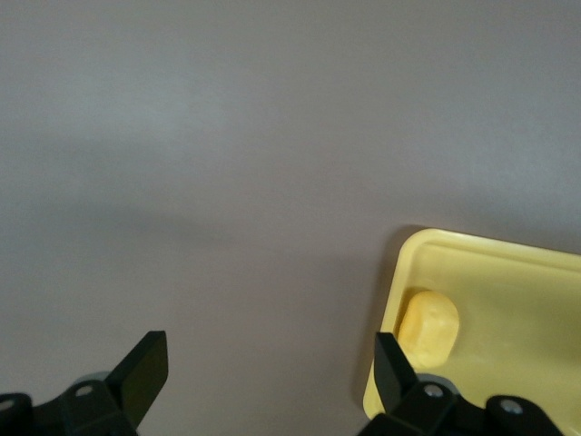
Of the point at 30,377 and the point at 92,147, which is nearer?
the point at 92,147

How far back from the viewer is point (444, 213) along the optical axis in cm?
40.7

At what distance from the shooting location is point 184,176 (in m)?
0.432

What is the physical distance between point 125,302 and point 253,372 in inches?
7.75

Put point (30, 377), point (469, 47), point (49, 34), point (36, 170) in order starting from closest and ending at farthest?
1. point (469, 47)
2. point (49, 34)
3. point (36, 170)
4. point (30, 377)

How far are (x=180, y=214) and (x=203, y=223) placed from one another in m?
0.032

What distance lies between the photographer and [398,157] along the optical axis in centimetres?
40.1

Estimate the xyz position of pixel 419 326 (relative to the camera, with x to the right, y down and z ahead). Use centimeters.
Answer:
(14.2, 11.7, 39.3)

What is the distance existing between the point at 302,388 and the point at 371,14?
1.512 feet

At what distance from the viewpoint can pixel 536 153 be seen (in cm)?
38.5

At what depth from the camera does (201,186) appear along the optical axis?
432 millimetres

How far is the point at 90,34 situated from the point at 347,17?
30.2cm

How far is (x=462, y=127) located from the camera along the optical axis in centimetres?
38.8

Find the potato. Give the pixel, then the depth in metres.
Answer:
[427,327], 0.392 metres

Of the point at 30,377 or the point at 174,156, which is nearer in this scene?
the point at 174,156

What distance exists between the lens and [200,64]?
1.334 ft

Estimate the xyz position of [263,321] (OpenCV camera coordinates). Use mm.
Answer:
(-38, 128, 455)

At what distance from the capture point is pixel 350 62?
38.9cm
